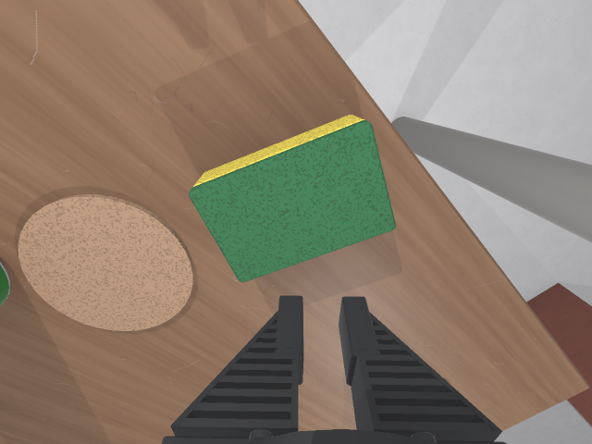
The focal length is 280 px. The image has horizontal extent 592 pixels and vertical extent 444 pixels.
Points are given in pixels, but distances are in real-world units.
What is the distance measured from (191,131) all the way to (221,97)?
0.081ft

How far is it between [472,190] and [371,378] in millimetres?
1198

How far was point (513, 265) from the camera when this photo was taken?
1.250 meters

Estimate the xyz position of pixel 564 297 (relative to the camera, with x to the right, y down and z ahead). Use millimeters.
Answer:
(1185, 333, 1254)

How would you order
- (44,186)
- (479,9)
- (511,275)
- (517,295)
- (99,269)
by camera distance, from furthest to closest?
(511,275)
(479,9)
(517,295)
(99,269)
(44,186)

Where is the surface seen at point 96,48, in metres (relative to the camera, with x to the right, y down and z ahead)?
(-0.094, -0.082, 0.134)

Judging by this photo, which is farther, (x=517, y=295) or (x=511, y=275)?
(x=511, y=275)

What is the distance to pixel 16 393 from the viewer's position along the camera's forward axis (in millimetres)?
233

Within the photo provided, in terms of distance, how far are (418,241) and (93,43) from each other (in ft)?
0.695

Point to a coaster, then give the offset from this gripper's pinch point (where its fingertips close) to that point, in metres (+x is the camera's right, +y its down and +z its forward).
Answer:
(106, 262), offset (-0.130, -0.010, 0.067)

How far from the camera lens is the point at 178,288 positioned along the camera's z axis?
192 mm

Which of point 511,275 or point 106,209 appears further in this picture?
point 511,275

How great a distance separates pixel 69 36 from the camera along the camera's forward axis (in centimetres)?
13.1

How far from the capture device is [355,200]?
0.464 feet

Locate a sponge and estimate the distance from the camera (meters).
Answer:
(297, 199), 0.139 meters

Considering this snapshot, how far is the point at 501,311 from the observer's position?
0.228 meters

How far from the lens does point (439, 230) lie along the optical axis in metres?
0.191

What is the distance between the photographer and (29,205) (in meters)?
0.165

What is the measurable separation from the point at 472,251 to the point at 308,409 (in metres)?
0.204
